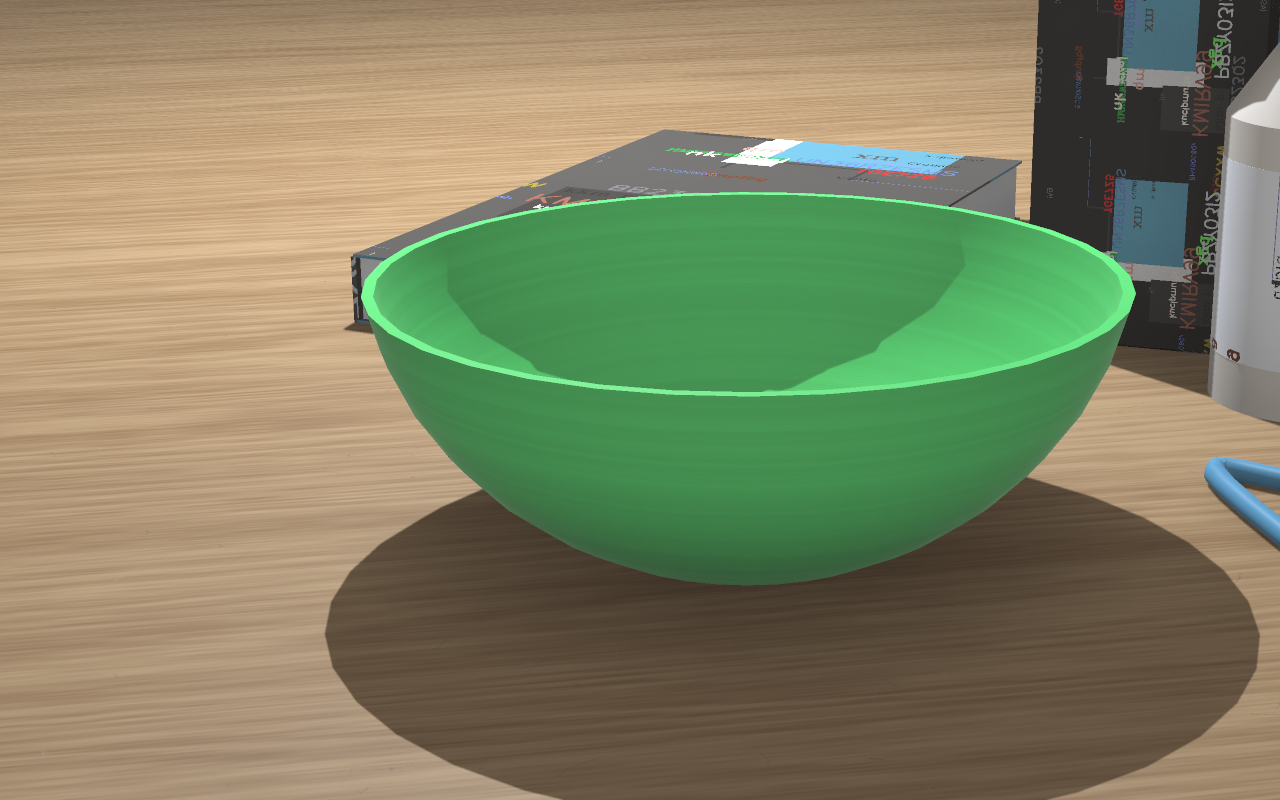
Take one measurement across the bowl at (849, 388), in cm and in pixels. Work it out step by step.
True span: about 16.4 cm
Edges: (399, 388), (1096, 388)
Apparent span = 1096 - 399 = 697 px
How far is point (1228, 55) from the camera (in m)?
0.685
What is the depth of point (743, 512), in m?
0.493
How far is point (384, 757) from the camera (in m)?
0.459
